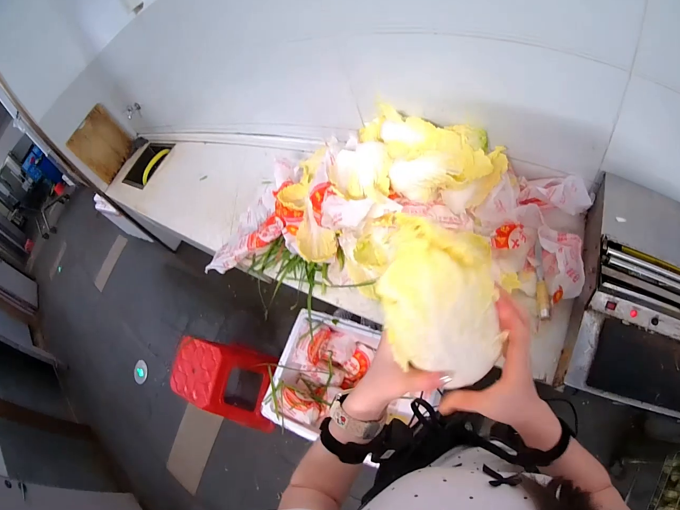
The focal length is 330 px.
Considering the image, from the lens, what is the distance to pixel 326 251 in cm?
79.8

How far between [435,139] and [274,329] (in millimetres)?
1454

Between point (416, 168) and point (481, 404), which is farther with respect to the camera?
point (416, 168)

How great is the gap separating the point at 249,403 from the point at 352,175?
1.402 m

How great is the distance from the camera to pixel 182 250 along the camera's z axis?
2216 millimetres

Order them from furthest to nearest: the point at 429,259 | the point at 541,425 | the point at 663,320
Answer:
the point at 663,320 → the point at 541,425 → the point at 429,259

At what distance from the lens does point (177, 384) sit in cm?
126.0

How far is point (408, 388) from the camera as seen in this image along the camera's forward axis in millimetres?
252

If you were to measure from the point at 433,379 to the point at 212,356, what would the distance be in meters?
1.203

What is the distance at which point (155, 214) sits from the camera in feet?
4.193

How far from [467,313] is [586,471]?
10.68 inches

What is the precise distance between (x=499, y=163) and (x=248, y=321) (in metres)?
1.686

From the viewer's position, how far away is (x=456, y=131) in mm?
637

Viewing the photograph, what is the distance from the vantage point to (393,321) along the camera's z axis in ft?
0.715

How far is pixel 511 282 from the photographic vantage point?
1.974 ft

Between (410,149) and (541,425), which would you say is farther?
(410,149)

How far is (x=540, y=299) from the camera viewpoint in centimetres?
58.0

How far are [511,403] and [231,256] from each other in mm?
799

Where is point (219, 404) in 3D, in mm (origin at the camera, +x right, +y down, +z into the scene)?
(-528, 605, 1199)

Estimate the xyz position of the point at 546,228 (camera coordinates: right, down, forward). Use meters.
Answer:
(0.464, -0.065, 0.631)

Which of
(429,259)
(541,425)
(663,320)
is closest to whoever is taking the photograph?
(429,259)

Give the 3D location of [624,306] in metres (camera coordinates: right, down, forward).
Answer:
(0.503, 0.089, 0.412)

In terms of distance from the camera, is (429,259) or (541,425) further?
(541,425)
